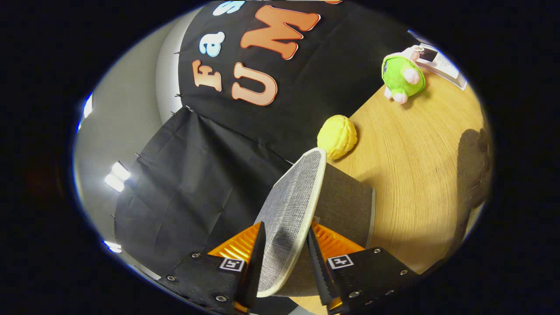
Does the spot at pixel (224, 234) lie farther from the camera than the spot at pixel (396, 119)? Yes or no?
yes
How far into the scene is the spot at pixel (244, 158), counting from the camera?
102.0 centimetres
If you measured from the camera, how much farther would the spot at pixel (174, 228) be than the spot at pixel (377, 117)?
27.3 centimetres
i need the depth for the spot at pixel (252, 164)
100.9 centimetres
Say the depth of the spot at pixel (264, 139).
114.0 centimetres
